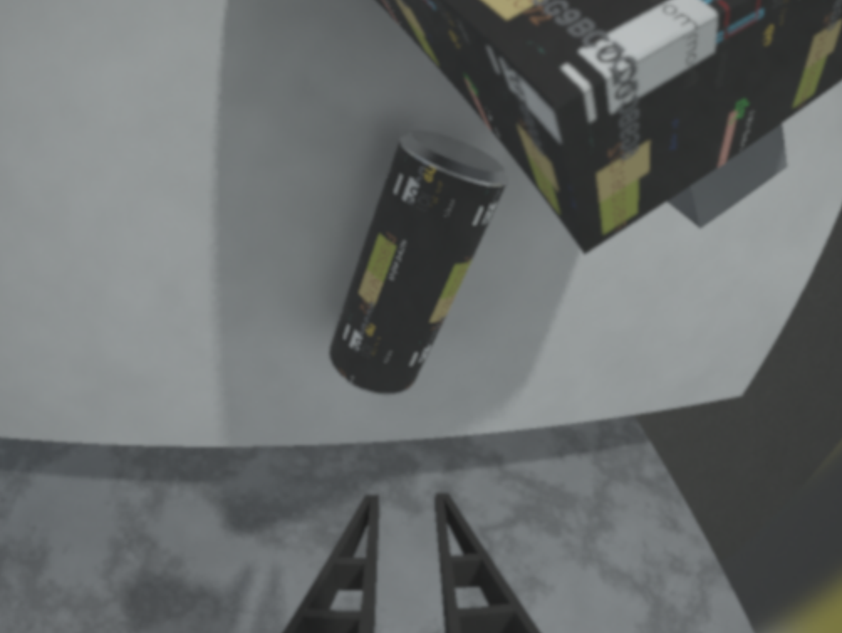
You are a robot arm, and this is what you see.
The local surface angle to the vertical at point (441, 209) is 75°.
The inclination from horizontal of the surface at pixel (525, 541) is 90°.
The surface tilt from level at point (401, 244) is 39°.
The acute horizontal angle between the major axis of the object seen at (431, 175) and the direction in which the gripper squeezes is 70°.
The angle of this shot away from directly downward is 40°.
